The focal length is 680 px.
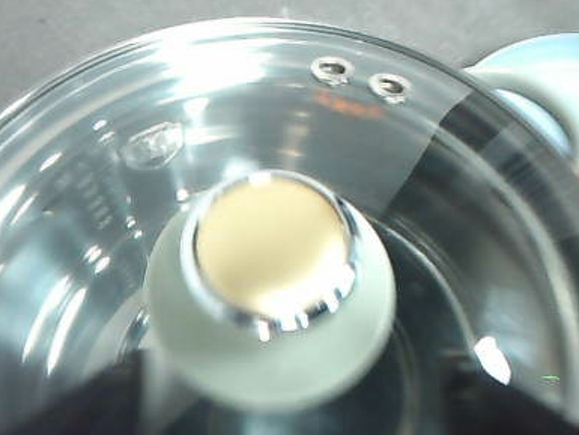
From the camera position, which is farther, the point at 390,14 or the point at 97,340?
the point at 390,14

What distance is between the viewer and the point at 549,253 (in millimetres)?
251

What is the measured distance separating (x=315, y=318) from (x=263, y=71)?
0.134m

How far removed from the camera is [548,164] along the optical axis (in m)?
0.255

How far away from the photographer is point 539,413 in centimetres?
10.0

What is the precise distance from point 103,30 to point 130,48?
203 mm

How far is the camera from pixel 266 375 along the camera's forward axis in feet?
0.589

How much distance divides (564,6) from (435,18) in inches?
3.67

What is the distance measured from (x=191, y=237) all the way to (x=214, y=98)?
11.2 centimetres

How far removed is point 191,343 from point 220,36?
0.445ft

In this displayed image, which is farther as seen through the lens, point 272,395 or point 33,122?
point 33,122

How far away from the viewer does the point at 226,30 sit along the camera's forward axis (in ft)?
0.889

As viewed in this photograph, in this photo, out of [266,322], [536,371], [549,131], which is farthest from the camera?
[549,131]

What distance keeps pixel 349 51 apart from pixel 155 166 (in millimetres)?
90

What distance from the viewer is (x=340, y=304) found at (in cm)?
16.8

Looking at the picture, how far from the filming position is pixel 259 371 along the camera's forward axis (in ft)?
0.590

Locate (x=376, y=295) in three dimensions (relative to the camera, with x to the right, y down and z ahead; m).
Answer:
(0.024, 0.022, 0.189)

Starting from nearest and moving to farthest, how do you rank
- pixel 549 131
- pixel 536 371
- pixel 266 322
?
1. pixel 266 322
2. pixel 536 371
3. pixel 549 131

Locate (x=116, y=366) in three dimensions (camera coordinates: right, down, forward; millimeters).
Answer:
(-30, 26, 120)

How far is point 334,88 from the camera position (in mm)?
269

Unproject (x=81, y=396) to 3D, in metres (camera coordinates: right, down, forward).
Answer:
(-0.032, 0.028, 0.107)

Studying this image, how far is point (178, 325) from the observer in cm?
18.6

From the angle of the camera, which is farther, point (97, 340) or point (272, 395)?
point (97, 340)
